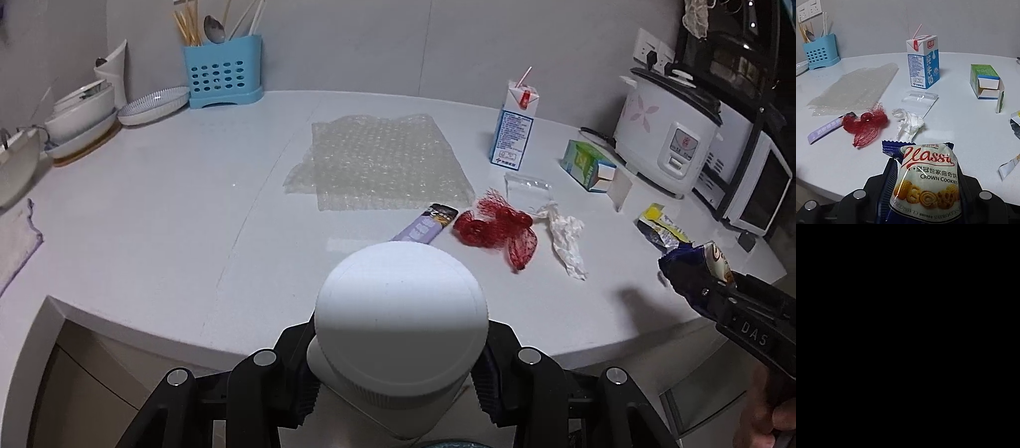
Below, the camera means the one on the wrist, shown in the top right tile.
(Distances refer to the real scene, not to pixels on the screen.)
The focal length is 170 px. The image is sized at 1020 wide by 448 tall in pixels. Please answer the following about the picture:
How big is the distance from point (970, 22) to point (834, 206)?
0.608 m

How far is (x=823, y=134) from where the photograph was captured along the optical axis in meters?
0.279

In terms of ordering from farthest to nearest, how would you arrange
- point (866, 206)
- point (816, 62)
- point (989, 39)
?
point (816, 62), point (989, 39), point (866, 206)

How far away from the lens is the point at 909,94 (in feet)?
1.122

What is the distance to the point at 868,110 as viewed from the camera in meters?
0.323

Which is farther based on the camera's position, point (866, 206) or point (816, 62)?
point (816, 62)

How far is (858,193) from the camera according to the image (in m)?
0.075

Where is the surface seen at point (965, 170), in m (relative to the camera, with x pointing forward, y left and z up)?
(0.189, -0.070, -0.073)

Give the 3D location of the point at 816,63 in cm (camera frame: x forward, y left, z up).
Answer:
(65.0, 41.4, 21.9)

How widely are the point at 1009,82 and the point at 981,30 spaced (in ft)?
0.828

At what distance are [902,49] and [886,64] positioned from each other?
152 millimetres

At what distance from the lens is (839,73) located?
538 mm

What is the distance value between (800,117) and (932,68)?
33.2 centimetres

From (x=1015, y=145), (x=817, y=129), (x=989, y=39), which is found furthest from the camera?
(x=989, y=39)

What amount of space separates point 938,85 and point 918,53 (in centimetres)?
9.0

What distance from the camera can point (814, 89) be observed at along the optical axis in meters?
0.465

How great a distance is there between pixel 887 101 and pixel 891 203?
278 millimetres

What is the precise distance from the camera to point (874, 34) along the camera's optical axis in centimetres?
60.4

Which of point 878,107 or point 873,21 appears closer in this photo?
point 878,107

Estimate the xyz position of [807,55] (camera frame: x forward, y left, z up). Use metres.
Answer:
(0.632, 0.464, 0.260)

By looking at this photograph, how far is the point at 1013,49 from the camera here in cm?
49.2

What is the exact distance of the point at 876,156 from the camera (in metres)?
0.227

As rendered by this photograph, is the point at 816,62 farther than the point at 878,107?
Yes
